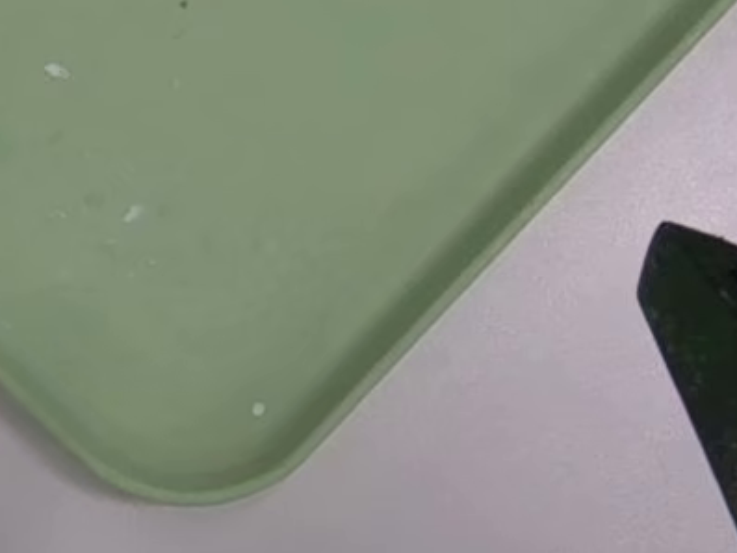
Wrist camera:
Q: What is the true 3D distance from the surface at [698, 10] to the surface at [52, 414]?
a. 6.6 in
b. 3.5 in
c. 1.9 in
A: a
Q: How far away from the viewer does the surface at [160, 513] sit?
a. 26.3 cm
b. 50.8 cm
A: a
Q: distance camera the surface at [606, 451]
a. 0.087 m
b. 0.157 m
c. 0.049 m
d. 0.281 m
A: d
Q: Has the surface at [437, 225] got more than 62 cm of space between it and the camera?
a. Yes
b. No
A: b
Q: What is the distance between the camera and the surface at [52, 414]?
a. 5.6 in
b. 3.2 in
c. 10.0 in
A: c
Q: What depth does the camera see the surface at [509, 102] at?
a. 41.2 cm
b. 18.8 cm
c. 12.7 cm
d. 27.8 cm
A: d
